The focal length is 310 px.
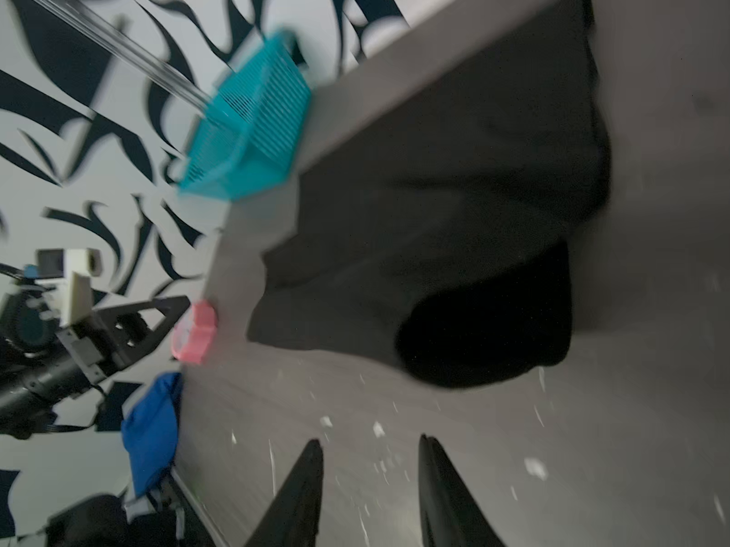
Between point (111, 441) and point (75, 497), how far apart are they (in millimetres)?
102

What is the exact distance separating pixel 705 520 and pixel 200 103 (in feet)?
3.268

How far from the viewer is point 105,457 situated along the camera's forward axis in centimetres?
65.4

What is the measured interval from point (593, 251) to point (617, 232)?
0.017 m

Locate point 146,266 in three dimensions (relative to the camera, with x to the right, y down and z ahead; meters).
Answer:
(-0.498, -0.015, 0.716)

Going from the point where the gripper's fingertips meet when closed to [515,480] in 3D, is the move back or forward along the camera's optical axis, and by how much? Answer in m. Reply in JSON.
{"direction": "forward", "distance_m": 0.104}

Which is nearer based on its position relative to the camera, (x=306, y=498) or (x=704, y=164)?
(x=306, y=498)

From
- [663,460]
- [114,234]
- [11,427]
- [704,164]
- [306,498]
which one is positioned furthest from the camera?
[114,234]

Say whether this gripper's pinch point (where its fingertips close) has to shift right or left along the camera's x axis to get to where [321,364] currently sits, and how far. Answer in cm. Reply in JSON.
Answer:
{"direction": "left", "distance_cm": 5.4}

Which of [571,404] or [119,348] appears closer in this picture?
[571,404]

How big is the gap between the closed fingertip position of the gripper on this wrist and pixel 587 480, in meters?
0.163

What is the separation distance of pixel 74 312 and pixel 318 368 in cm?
26.0

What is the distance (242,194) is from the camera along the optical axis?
2.340ft

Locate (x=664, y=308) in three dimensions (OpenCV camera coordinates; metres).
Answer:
(0.173, 0.019, 0.171)

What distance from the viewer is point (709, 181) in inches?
6.80

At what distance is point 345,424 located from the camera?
31.4 cm

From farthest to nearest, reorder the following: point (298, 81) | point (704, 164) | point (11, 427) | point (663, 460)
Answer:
point (298, 81), point (11, 427), point (704, 164), point (663, 460)

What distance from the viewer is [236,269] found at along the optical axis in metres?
0.632

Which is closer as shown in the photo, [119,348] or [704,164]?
[704,164]

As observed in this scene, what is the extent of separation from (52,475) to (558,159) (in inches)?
37.23

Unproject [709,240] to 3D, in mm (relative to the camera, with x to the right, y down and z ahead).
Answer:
(193, -17, 166)

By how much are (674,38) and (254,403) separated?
1.801ft

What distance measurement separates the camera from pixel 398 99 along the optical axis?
1.342 ft

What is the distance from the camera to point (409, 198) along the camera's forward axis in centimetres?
32.6

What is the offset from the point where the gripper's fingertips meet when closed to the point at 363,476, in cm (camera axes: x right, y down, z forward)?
(-0.3, 12.4, 18.7)

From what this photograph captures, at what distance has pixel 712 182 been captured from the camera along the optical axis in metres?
0.172

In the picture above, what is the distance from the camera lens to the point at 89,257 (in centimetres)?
36.0
